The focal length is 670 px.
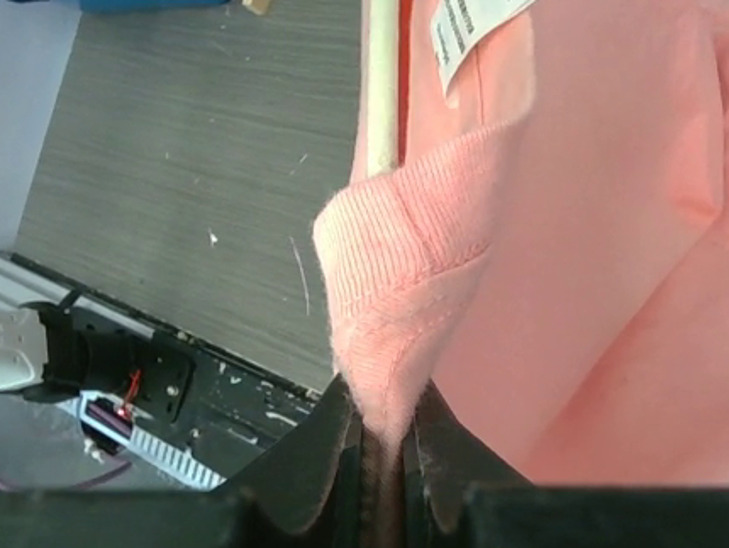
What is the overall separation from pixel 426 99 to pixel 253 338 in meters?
0.51

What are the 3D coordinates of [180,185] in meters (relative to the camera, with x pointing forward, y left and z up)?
(0.723, 0.196, 0.094)

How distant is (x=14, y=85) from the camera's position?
2.847 ft

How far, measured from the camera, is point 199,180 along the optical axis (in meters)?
0.71

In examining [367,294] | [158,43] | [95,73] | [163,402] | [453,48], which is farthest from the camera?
[95,73]

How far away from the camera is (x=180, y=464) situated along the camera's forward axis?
666 millimetres

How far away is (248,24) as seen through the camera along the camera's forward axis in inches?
27.73

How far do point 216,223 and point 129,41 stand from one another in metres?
0.27

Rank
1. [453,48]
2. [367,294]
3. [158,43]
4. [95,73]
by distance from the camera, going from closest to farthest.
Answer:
1. [367,294]
2. [453,48]
3. [158,43]
4. [95,73]

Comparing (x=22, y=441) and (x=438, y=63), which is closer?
(x=438, y=63)

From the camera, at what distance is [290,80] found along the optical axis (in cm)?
66.7

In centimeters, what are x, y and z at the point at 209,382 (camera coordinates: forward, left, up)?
(66.5, 15.3, -10.8)

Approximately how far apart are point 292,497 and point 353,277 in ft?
0.14

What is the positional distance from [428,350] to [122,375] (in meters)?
0.64

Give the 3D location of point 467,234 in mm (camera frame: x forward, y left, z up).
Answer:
(114, -18, 7)

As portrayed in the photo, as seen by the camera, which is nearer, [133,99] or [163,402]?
[163,402]

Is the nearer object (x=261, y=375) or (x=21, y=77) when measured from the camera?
(x=261, y=375)

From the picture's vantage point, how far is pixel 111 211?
0.78 m

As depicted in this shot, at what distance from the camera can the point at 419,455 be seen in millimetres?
90

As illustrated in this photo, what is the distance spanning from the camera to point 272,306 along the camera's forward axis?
640 millimetres

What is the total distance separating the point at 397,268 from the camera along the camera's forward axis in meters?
0.11

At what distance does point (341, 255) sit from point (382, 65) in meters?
0.05

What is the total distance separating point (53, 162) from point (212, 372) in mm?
375
